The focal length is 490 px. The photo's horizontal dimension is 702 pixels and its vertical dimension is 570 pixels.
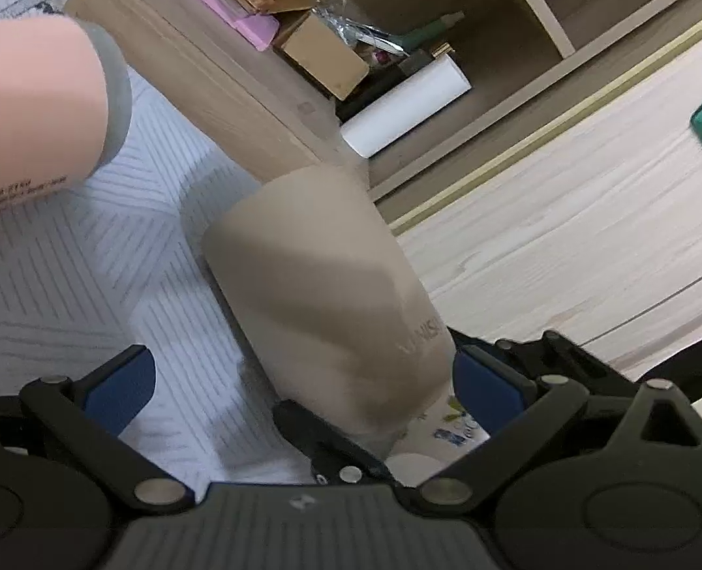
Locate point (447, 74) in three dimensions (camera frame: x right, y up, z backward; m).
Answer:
(0.125, 0.259, -0.558)

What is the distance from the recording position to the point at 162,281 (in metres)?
0.19

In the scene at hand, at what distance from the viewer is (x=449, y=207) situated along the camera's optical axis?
1.817ft

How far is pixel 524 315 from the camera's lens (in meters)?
0.69

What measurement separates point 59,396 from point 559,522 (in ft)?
0.29

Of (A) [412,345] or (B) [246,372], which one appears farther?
(B) [246,372]

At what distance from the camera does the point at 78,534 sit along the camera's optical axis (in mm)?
48

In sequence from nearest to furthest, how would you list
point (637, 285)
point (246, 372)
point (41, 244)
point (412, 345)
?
point (41, 244) < point (412, 345) < point (246, 372) < point (637, 285)

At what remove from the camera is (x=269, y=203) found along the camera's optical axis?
0.18 m

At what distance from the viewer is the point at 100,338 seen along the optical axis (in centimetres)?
15.3

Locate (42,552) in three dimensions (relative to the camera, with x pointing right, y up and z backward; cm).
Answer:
(-3.6, -3.4, -4.4)

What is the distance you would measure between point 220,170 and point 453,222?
14.77 inches

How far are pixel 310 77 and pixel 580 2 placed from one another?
390 mm

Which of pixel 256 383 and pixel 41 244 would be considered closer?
pixel 41 244

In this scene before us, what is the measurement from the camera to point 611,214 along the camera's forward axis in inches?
21.64

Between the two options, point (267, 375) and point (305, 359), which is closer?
point (305, 359)

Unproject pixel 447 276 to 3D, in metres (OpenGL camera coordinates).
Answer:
(0.127, 0.010, -0.634)

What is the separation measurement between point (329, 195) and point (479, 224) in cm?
42.4

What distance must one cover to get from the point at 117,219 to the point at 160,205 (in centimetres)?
2.6

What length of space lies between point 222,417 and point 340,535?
140 millimetres

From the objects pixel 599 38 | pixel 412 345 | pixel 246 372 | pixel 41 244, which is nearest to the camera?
pixel 41 244

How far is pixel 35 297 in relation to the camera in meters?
0.14

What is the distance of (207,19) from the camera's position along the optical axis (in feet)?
1.61
